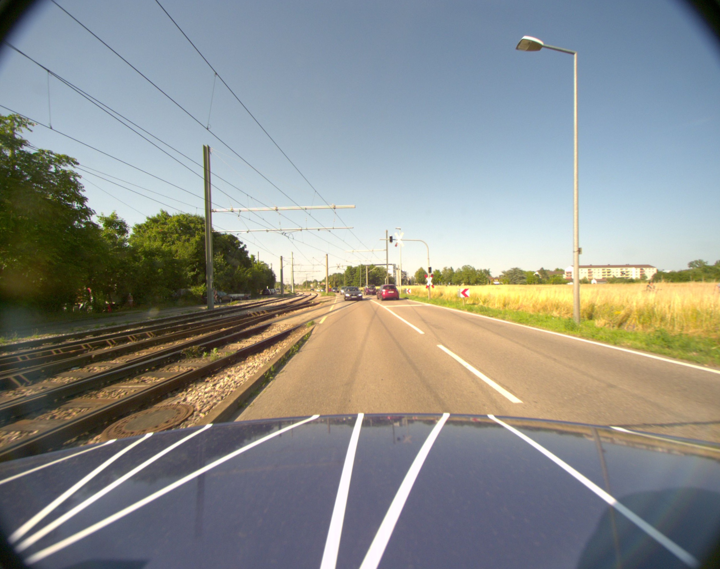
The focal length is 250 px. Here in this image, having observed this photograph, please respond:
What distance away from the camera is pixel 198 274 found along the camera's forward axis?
123 ft

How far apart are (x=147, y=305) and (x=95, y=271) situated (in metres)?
6.46

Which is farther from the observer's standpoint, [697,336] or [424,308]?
[424,308]

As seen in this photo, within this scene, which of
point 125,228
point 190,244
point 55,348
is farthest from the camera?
point 190,244

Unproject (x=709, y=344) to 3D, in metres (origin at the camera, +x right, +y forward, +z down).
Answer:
(7.10, 5.15, 1.16)

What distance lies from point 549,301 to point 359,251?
33735 millimetres

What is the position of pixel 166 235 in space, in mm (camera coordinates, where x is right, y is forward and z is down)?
(-26241, 34112, -6950)

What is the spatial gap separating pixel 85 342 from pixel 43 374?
470 centimetres

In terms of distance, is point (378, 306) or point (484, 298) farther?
point (378, 306)

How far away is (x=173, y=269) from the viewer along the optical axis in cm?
2659

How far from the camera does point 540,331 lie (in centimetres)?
797

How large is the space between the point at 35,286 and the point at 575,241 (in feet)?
78.2

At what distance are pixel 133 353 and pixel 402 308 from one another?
1307 centimetres

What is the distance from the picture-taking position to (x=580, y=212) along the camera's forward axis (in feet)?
24.7

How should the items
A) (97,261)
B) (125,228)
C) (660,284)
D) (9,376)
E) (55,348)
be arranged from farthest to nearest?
(125,228) > (97,261) > (55,348) > (660,284) > (9,376)

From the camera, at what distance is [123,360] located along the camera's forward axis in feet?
21.2

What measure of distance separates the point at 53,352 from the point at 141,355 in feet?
7.48

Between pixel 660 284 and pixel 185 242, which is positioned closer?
pixel 660 284

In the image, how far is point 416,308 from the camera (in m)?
16.0

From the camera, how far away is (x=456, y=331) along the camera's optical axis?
8366 mm

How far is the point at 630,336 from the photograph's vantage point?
6709 mm

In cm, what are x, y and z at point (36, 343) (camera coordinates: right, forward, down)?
(-1099, 854, 190)

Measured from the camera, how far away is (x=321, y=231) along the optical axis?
18.8m
